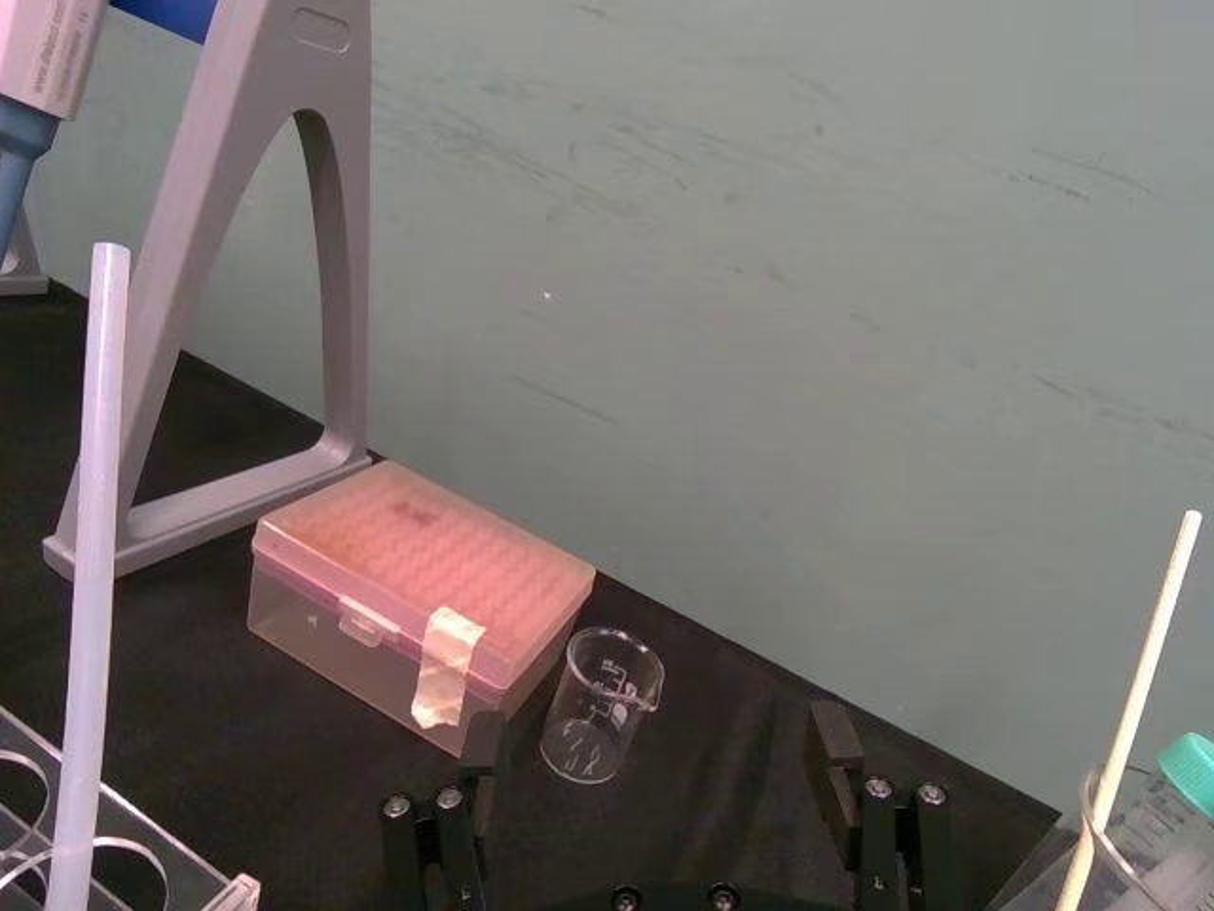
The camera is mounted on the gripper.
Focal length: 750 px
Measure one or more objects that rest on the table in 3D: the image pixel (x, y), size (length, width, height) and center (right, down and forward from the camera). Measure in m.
1. clear container: [611, 680], [0.038, 0.032, 0.047], [-0.004, 0.100, 0.292] m

